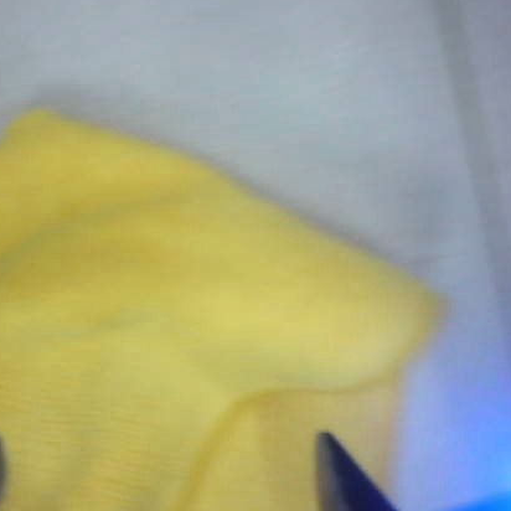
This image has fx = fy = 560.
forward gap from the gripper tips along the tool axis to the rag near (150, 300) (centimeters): 9.0
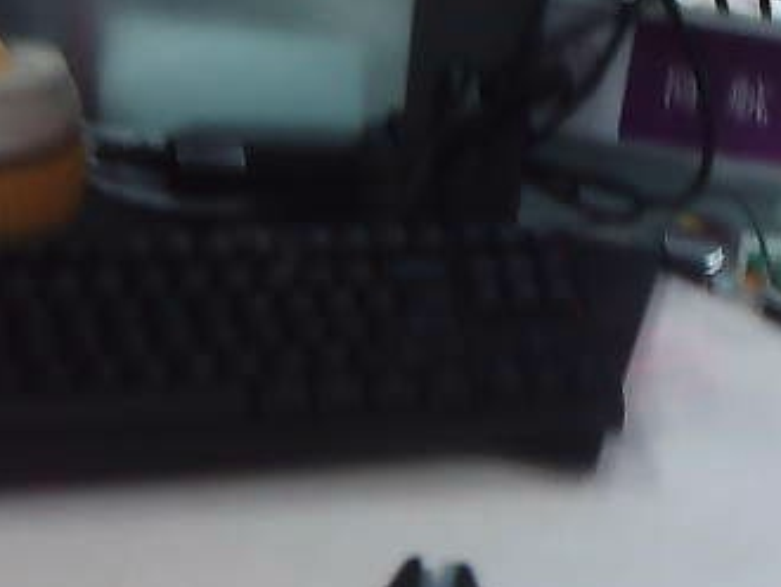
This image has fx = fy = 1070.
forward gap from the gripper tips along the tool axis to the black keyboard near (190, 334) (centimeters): 32.2
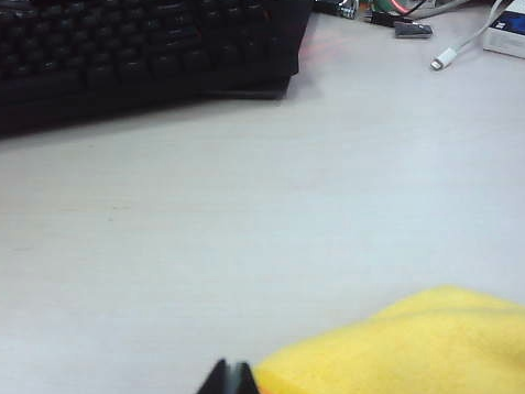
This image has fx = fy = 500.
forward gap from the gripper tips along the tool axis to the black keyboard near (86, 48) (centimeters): 32.6
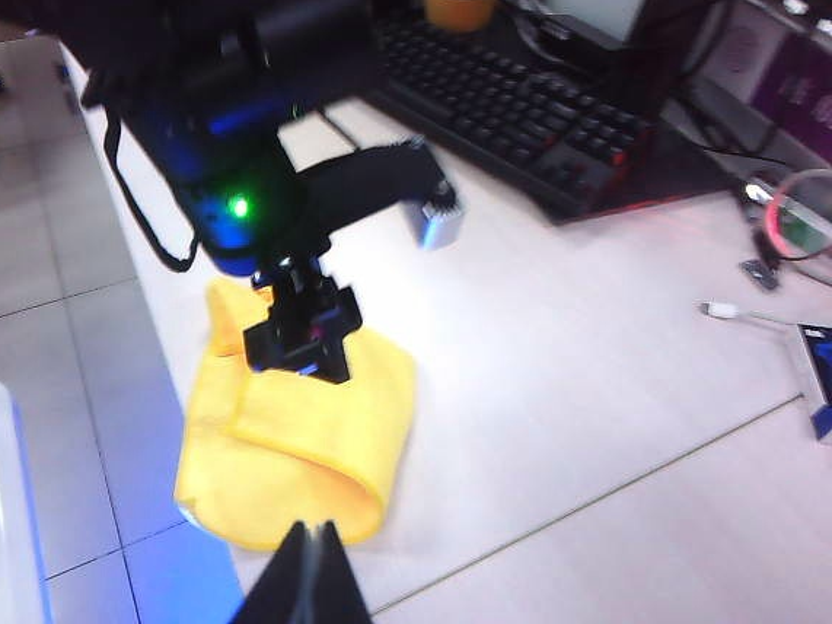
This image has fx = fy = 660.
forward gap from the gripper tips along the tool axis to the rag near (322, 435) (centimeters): 24.8
